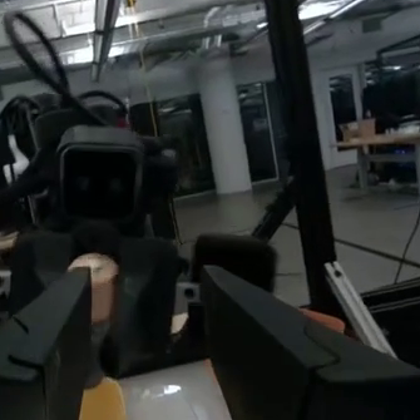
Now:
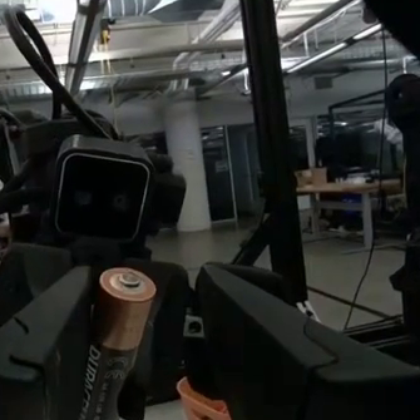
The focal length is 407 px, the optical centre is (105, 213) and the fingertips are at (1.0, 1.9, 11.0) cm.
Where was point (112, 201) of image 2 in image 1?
[109, 184]
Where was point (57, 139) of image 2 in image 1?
[63, 129]
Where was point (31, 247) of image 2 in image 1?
[38, 235]
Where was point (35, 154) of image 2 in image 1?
[48, 142]
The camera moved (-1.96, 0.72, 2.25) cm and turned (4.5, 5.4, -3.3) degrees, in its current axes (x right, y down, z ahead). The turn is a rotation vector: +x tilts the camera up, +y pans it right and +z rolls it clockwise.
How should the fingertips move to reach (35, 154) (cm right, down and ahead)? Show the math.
In image 1: (48, 142)
Lens distortion: small
Corrected for the turn = (48, 142) rotated by (-4.5, -5.4, 3.3) degrees = (12, 169)
Disparity in x = 12 - 35 = -23 px
Pixels from centre = 12 - 105 = -93 px
Depth = (focal length · move right - pixels from centre · move ahead) / disparity = (407 · (-1.96) - (-93) · 2.25) / (-23) = (-797.72 - (-209.25)) / (-23) = -588.47 / (-23) = 25.6 cm
Right of the camera = (x - centre x) · depth / focal length = (35 - 105) · 25.6 / 407 = -4.4 cm
Down from the camera = (y - centre y) · depth / focal length = (154 - 213) · 25.6 / 407 = -3.7 cm
From the fingertips = (right, down, depth) - fingertips = (-4.4, -3.7, 25.6) - (1.0, 1.9, 11.0) = (-5.4, -5.6, 14.6) cm
Between the fingers? no
